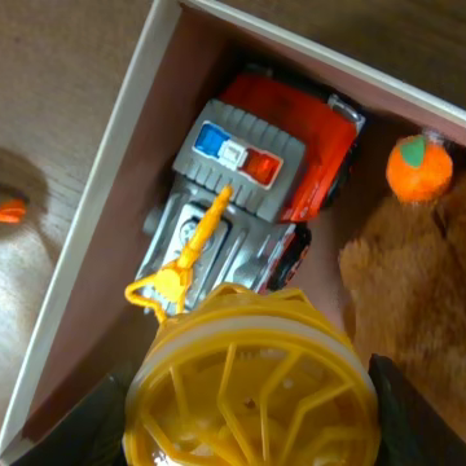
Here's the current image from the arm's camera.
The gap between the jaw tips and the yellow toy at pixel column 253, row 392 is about 2.2cm.
